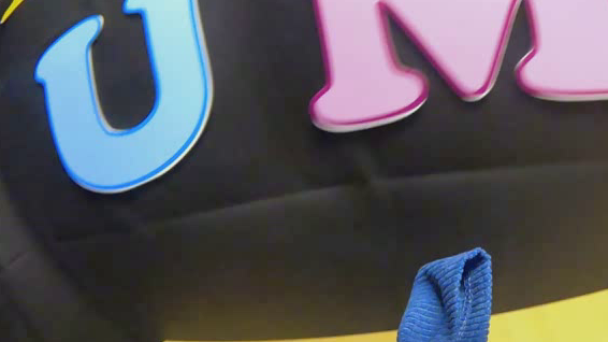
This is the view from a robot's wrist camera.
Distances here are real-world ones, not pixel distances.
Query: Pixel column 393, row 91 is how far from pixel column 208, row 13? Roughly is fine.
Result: Straight line: 9 inches.
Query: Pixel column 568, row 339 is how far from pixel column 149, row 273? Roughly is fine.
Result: Straight line: 24 inches.
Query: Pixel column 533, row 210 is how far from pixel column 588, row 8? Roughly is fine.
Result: Straight line: 11 inches.
